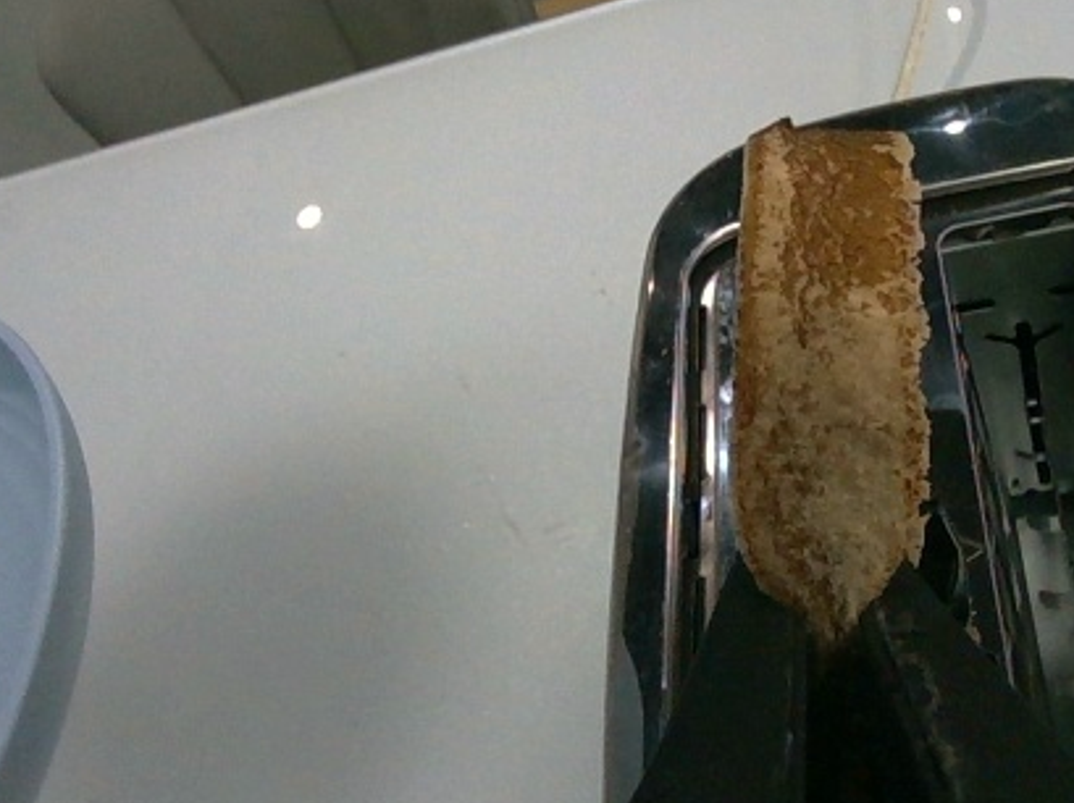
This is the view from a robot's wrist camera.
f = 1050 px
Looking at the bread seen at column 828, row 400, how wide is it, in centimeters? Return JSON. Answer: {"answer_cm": 1.6}
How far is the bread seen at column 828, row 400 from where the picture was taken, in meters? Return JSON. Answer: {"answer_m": 0.088}
